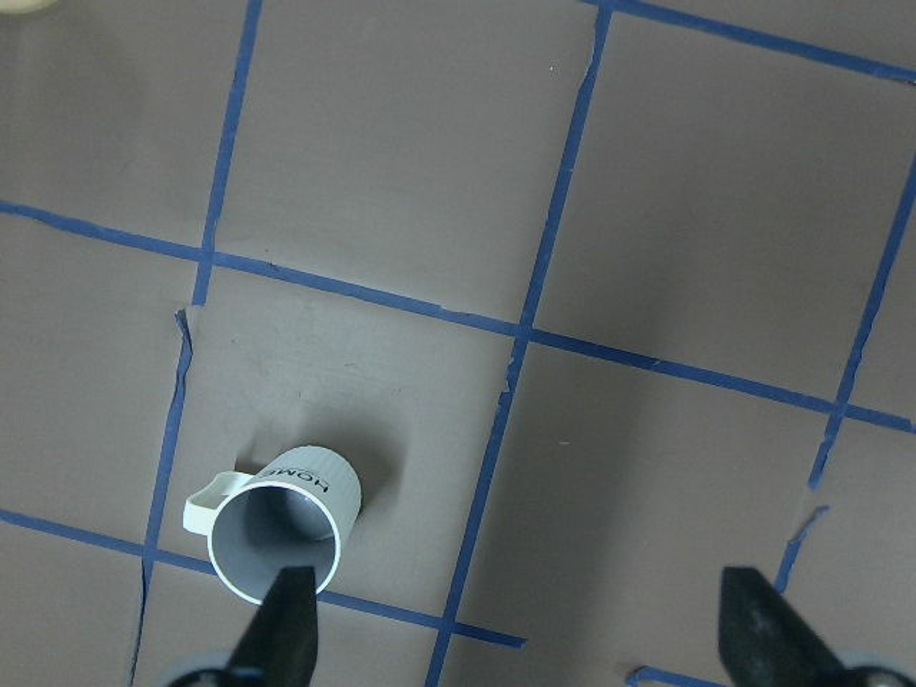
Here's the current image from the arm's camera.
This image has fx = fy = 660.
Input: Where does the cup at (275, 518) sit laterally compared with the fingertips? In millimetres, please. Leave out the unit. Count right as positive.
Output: -158
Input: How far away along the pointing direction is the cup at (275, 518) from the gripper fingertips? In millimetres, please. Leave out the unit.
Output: 339
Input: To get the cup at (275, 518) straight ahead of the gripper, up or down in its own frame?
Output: down
